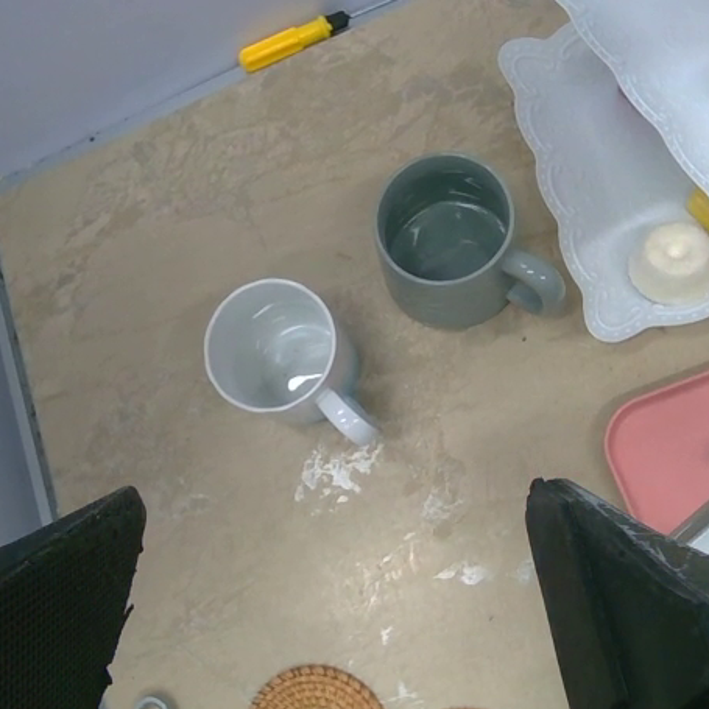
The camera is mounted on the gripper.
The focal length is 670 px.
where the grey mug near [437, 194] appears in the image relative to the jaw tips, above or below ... above
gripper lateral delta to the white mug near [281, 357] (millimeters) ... left 68
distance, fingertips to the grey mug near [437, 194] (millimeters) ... 362
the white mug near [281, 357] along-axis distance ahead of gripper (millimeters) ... 274
